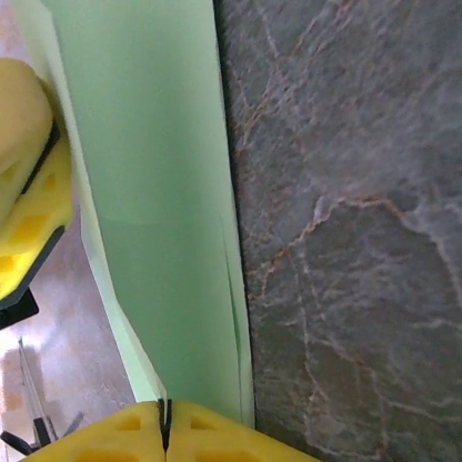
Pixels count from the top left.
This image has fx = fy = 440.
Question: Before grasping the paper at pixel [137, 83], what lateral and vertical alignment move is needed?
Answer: Left 0.01 m; up 0.07 m.

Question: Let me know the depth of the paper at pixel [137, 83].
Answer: 0.09 m.

